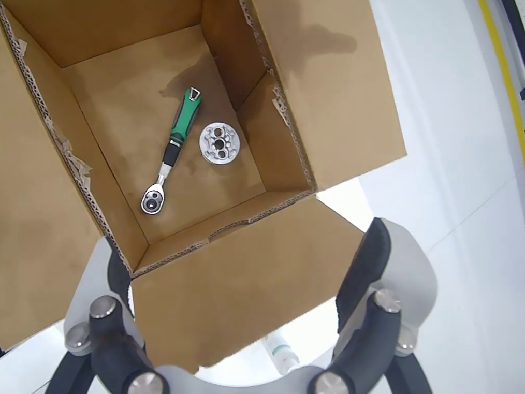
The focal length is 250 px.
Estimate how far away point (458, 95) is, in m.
1.380
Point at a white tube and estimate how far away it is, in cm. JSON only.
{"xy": [281, 351], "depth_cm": 40.8}
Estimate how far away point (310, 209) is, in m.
0.273
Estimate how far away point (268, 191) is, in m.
0.426
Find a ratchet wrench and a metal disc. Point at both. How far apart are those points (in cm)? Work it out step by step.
Ratchet wrench: at (175, 149), depth ≈ 38.0 cm
Metal disc: at (219, 144), depth ≈ 36.8 cm
Difference across the image ≈ 6.9 cm
Depth difference = 38.0 − 36.8 = 1.2 cm
Straight-line distance = √(difference across the image² + depth difference²) = √(6.9² + 1.2²) = 7.0 cm
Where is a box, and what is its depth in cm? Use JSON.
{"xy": [98, 30], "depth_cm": 30.4}
